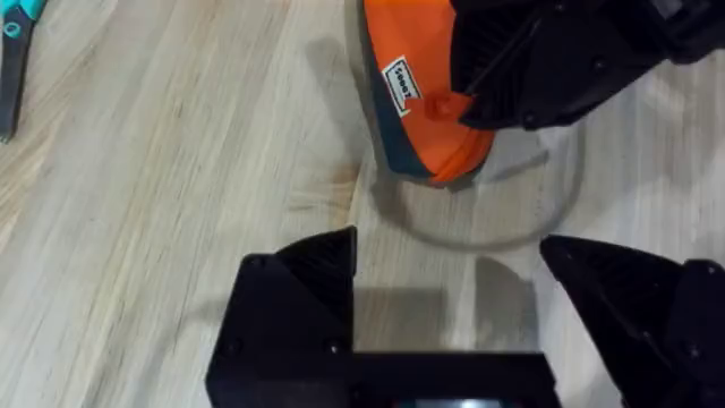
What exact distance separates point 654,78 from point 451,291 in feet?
0.833

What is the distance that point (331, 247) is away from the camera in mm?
172

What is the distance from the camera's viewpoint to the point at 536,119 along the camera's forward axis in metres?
0.188

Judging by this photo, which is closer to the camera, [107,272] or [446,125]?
[446,125]

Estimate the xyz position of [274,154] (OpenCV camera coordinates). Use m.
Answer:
(-0.065, -0.041, 0.316)

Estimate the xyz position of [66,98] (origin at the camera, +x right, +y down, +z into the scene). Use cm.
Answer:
(-22.8, -8.5, 32.1)

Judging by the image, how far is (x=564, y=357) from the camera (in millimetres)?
290

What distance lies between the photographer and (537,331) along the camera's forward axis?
0.961 feet

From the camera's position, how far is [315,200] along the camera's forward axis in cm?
30.9

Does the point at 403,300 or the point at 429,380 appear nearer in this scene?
the point at 429,380

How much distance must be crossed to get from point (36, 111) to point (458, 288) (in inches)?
13.62

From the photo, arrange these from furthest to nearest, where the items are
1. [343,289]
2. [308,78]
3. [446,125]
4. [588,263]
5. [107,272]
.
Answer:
[308,78]
[107,272]
[446,125]
[588,263]
[343,289]

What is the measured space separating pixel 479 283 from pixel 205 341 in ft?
0.645

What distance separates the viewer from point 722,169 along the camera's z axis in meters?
0.331

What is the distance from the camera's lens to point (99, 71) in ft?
1.073

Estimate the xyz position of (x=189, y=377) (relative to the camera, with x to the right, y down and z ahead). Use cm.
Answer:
(-11.4, 11.4, 27.6)

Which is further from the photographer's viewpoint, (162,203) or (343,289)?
(162,203)

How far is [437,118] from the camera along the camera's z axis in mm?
262

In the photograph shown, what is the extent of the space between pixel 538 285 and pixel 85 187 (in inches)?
13.40

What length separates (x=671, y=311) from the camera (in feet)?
0.468

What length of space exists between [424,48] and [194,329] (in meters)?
0.239

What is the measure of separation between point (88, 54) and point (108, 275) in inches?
7.07

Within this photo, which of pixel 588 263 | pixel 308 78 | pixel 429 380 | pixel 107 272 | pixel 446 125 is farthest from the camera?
pixel 308 78
